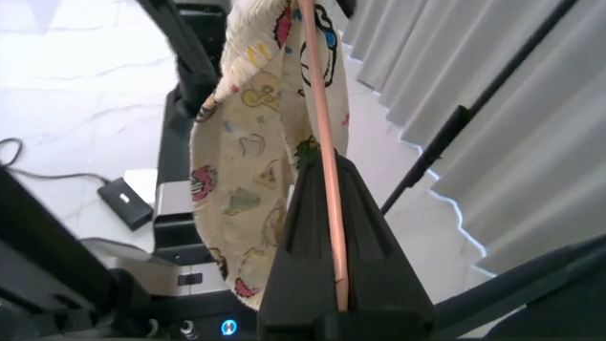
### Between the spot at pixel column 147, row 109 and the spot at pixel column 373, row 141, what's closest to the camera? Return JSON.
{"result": "spot at pixel column 147, row 109"}

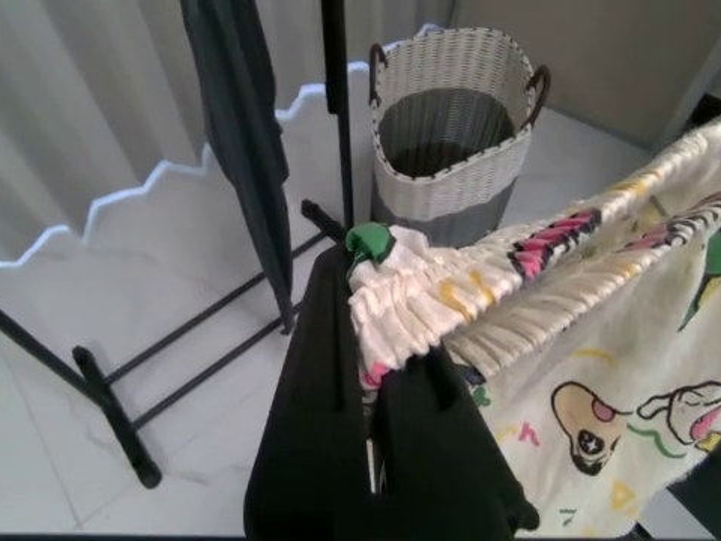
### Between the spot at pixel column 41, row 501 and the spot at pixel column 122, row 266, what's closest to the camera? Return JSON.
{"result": "spot at pixel column 41, row 501"}

